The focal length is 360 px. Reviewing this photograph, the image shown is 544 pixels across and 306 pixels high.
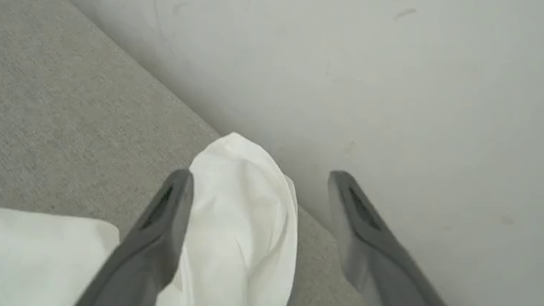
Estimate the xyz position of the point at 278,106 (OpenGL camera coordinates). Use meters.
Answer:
(0.006, 0.044, -0.339)

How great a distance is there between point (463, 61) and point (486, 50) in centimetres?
1.4

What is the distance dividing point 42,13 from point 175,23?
0.12 m

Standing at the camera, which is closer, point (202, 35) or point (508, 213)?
point (508, 213)

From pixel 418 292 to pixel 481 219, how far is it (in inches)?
9.54

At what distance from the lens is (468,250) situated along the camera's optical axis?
30.2cm

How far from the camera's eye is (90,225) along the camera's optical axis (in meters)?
0.21

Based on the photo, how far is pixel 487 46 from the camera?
20.0cm

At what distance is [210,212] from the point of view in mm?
236

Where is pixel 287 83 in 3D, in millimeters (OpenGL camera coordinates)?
(13, 61, -313)

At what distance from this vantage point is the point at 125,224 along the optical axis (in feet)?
0.73

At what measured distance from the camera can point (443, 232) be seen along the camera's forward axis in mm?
307

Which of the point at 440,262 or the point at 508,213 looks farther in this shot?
the point at 440,262

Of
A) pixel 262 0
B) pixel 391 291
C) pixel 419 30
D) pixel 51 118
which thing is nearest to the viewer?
pixel 391 291

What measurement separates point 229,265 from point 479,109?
0.594 ft

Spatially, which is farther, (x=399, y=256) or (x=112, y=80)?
(x=112, y=80)

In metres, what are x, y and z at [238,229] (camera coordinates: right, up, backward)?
(-0.022, -0.048, -0.229)

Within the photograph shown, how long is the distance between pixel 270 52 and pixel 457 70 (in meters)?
0.15

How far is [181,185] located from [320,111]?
226 mm

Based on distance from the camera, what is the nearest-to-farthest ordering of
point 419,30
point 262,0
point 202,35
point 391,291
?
1. point 391,291
2. point 419,30
3. point 262,0
4. point 202,35

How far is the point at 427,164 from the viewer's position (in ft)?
0.90

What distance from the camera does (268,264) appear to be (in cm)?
23.6

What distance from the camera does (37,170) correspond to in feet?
0.73
